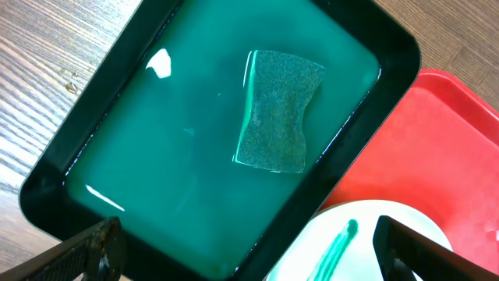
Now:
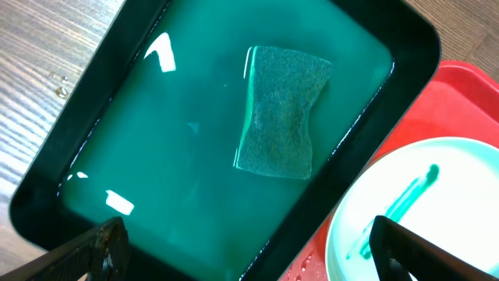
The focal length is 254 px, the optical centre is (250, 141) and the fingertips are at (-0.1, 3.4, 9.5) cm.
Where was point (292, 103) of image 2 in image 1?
[288, 102]
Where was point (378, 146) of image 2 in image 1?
[365, 143]
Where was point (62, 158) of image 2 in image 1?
[70, 150]
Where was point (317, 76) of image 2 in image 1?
[311, 78]
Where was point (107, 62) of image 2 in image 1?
[117, 61]
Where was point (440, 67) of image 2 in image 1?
[421, 74]
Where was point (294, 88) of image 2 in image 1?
[290, 89]
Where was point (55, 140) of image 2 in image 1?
[66, 131]
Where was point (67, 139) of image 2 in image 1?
[76, 131]
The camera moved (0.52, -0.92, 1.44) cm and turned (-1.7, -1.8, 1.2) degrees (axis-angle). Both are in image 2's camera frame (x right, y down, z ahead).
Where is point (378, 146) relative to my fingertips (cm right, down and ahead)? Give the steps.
In image 1: (365, 143)
Lens distortion: small
With the camera's turn undone = (365, 143) rotated by (1.7, 1.8, -1.2) degrees = (375, 133)
Disparity in y = 133 - 146 = -13 px
Pixels from centre = 133 - 141 = -8 px
Depth = (focal length * move down - pixels from centre * move ahead) / disparity = (254 * (-0.92) - (-8) * 1.44) / (-13) = (-233.68 - (-11.52)) / (-13) = -222.16 / (-13) = 17.1 cm
Right of the camera = (x - centre x) * depth / focal length = (378 - 250) * 17.1 / 254 = 8.6 cm
Down from the camera = (y - centre y) * depth / focal length = (146 - 141) * 17.1 / 254 = 0.3 cm
Offset = (right, down, depth) - fingertips = (8.6, 0.3, 17.1) - (-0.1, 3.4, 9.5) = (8.7, -3.1, 7.6) cm
Is that point where the fingertips would close? no
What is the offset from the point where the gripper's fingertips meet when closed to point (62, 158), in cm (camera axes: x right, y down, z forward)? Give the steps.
In image 1: (70, 150)
Lens distortion: small
With the camera's turn undone = (70, 150) rotated by (1.7, 1.8, -1.2) degrees = (82, 146)
Disparity in x = 82 - 62 = 20 px
Pixels from centre = 82 - 250 = -168 px
Depth = (focal length * move right - pixels from centre * move ahead) / disparity = (254 * 0.52 - (-168) * 1.44) / 20 = (132.08 - (-241.92)) / 20 = 374 / 20 = 18.7 cm
Right of the camera ≈ -14.0 cm
Down from the camera ≈ 1.3 cm
Offset = (right, down, depth) - fingertips = (-14.0, 1.3, 18.7) - (-0.1, 3.4, 9.5) = (-13.9, -2.1, 9.2) cm
Is that point where the fingertips would close? no
